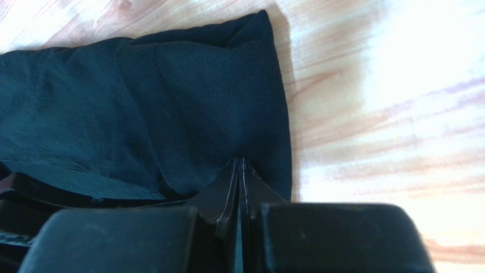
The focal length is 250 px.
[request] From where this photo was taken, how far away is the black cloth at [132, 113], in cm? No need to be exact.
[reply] 17 cm
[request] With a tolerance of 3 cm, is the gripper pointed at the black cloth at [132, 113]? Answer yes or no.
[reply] no
